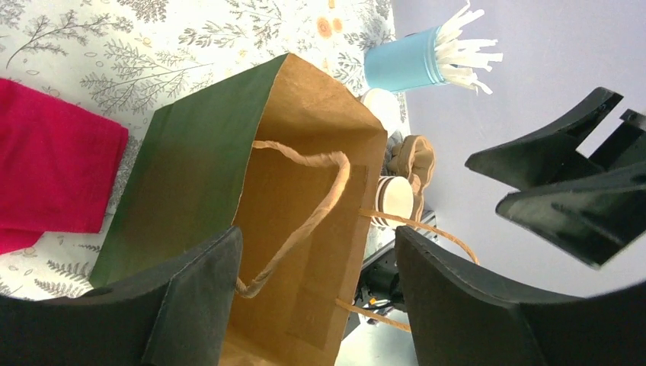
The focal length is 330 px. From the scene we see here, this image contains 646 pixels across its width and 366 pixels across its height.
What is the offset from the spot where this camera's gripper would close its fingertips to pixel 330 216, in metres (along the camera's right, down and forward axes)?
(0.008, 0.007, 0.139)

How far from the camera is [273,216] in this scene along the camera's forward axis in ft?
1.09

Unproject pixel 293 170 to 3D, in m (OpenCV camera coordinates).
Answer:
(-0.031, -0.016, 0.332)

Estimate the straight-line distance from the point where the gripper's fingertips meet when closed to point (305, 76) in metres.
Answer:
0.12

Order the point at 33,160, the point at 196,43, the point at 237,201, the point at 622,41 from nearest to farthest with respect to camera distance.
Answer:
the point at 237,201
the point at 33,160
the point at 196,43
the point at 622,41

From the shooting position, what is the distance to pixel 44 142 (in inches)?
12.34

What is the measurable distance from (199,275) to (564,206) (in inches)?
9.03

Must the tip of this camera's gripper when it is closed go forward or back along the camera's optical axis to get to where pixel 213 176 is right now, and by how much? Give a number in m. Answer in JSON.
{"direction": "forward", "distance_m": 0.071}

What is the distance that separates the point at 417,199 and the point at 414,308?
24.73 inches

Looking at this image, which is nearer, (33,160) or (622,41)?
(33,160)

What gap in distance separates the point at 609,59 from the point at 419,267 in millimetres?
732

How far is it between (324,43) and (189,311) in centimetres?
59.6

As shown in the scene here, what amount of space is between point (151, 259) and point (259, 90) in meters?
0.16

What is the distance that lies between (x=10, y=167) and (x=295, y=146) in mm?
262

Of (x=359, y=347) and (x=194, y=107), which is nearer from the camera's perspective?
(x=194, y=107)

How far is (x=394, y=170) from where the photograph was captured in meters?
0.72

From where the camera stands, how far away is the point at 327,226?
0.947ft

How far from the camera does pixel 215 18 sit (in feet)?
1.48

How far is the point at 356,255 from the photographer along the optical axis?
26.9 cm

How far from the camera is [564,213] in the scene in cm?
21.8

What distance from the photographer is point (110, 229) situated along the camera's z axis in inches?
14.15

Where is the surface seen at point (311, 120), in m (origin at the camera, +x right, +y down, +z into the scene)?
(-0.012, -0.059, 0.293)

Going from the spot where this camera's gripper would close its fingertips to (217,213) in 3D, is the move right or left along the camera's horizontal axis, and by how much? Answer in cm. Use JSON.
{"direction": "left", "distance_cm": 6.4}

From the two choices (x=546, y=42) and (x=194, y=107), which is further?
(x=546, y=42)

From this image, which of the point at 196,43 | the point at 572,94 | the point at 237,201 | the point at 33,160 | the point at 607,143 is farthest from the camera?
the point at 572,94

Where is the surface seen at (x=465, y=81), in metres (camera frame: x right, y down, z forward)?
(0.252, -0.188, 0.584)

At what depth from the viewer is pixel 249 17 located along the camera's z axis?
48.9cm
